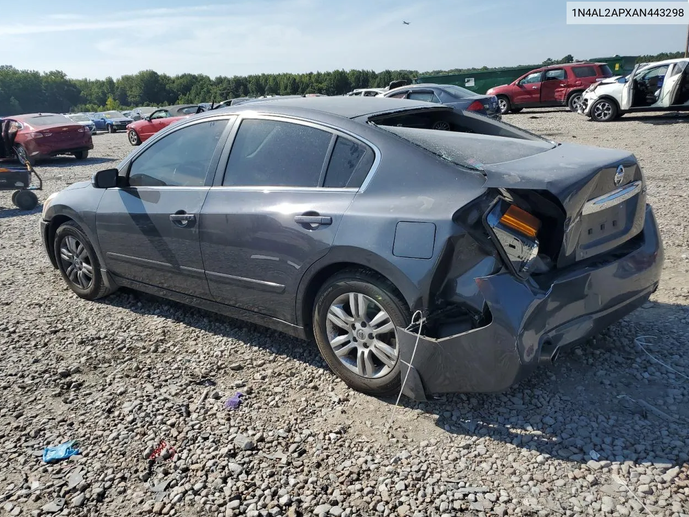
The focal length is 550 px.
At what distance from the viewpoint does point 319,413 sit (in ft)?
10.3

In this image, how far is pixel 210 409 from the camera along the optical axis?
10.7 feet

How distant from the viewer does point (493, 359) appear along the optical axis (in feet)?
8.76

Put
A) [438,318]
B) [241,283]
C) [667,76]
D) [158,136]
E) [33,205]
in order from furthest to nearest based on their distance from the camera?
[667,76] → [33,205] → [158,136] → [241,283] → [438,318]

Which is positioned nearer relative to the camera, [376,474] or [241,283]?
[376,474]

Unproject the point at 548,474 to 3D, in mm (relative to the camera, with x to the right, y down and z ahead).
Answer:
(942, 998, 2538)

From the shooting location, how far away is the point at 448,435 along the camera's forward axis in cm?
289

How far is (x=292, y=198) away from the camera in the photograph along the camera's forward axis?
11.1 ft

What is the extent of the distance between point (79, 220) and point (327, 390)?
2.88 m

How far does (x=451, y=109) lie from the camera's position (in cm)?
412

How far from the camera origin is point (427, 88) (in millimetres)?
15492

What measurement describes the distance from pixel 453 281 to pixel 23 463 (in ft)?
7.98

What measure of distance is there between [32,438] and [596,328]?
320 cm

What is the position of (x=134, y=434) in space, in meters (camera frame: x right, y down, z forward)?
(-1.17, 0.98, 3.05)

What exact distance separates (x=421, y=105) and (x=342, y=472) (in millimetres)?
2559

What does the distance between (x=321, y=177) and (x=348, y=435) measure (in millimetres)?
1507

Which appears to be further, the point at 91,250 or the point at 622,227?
the point at 91,250

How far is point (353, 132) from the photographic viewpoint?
10.8 ft

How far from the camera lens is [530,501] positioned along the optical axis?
7.83 ft

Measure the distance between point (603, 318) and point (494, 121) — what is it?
183 centimetres

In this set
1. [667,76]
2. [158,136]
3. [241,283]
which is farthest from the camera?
[667,76]

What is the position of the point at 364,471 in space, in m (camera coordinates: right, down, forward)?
(0.10, 1.03, 2.66)

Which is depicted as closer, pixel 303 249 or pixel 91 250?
pixel 303 249
